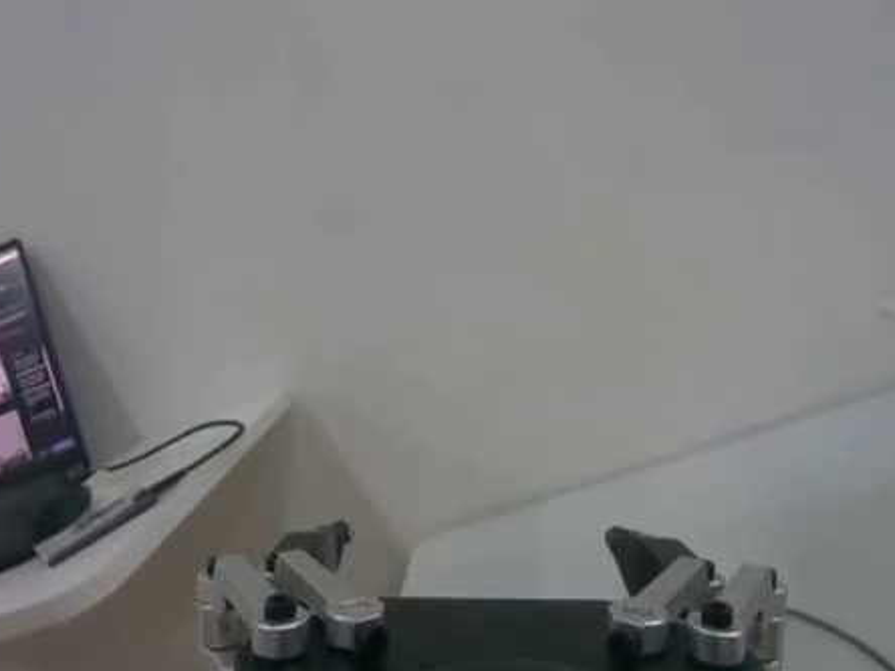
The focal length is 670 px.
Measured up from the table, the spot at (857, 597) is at 0.0 in.
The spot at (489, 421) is 3.9 in above the table.
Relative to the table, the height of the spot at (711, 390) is 2.1 in.
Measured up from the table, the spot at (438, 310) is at 8.8 in.
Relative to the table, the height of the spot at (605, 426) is 2.1 in.
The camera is 13.4 in above the table.
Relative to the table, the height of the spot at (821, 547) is 0.0 in.
